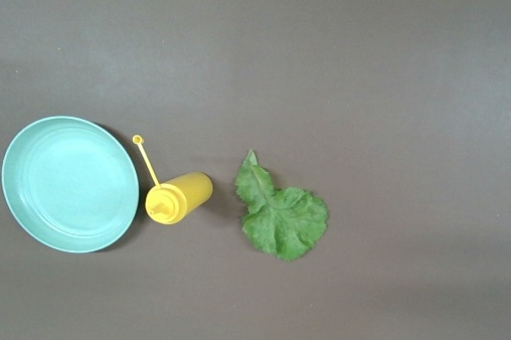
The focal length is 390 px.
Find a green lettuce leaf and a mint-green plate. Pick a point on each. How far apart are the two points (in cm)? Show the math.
Green lettuce leaf: pixel (286, 221), depth ≈ 57.6 cm
Mint-green plate: pixel (70, 187), depth ≈ 57.7 cm
Gap across the image ≈ 32.6 cm
Depth gap = 57.7 - 57.6 = 0.1 cm
Total distance = √(gap across the image² + depth gap²) = √(32.6² + 0.1²) = 32.6 cm
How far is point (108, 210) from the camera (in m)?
0.581
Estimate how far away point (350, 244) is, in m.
0.591
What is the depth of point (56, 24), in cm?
53.4
